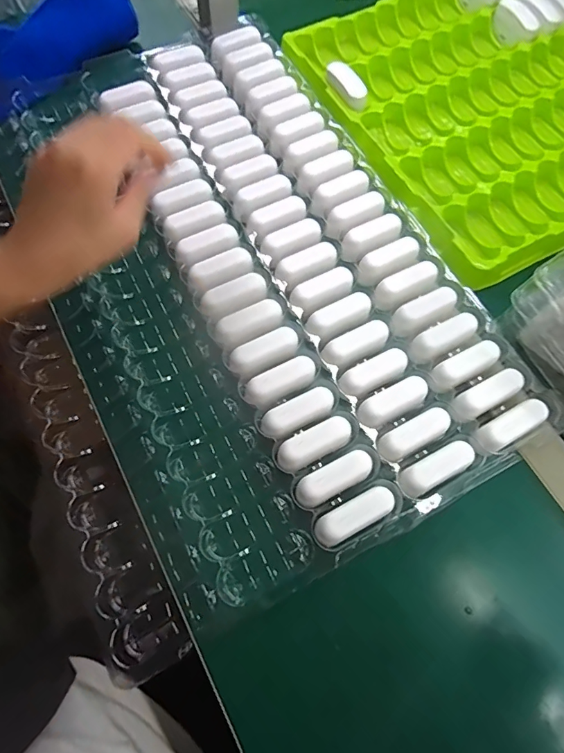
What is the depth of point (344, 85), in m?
0.46
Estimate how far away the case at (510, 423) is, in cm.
34.0
